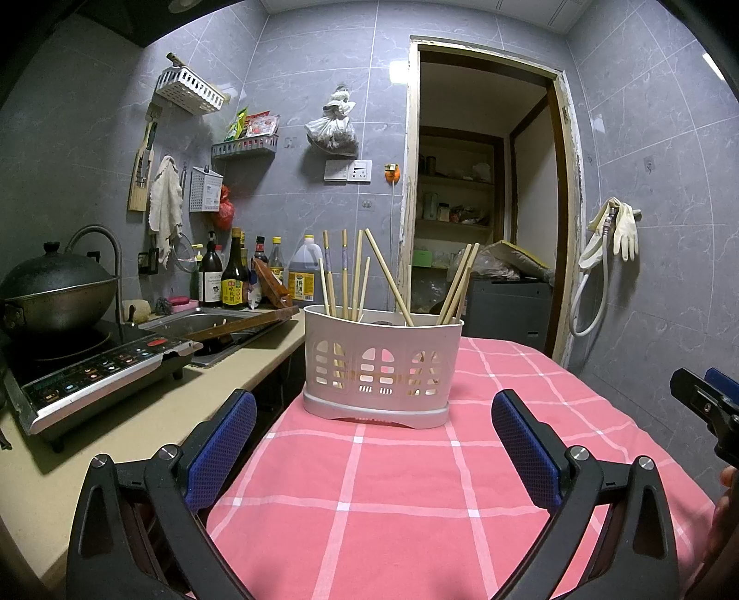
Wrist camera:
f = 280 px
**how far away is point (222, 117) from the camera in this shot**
85.2 centimeters.

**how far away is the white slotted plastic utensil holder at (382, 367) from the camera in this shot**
30.5 centimeters.

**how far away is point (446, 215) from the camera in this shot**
217.7 centimeters.

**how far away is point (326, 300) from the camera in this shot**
35.8 centimeters.

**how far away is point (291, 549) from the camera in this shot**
13.7 centimeters.

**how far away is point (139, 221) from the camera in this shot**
59.1 centimeters.

